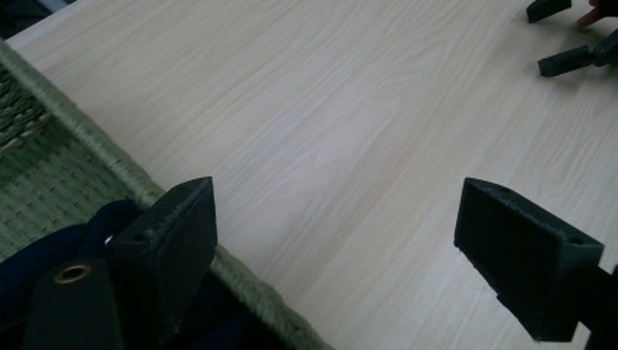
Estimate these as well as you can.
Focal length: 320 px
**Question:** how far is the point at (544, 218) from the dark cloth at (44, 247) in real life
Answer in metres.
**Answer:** 0.180 m.

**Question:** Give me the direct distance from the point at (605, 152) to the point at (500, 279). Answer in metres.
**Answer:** 0.330 m.

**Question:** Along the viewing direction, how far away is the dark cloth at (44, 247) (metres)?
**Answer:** 0.135 m.

